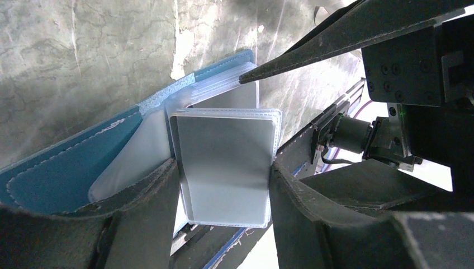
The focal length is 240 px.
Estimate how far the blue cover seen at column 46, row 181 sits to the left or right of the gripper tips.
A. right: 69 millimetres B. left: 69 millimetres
B

